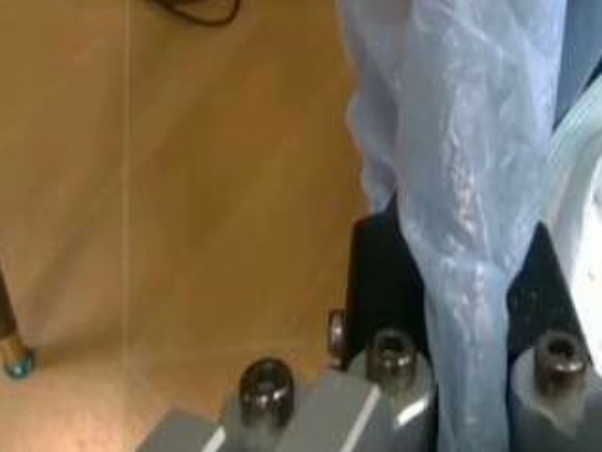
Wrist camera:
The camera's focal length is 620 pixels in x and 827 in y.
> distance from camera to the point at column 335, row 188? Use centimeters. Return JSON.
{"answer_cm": 91.1}
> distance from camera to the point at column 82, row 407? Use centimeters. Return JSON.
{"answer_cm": 80.9}
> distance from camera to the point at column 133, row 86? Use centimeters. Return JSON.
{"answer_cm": 92.7}
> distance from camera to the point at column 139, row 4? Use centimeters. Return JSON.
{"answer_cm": 96.2}
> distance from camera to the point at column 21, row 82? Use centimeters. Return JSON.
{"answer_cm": 91.7}
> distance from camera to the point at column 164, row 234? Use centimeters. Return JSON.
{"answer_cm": 87.3}
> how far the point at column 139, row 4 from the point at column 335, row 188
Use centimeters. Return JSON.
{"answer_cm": 36.2}
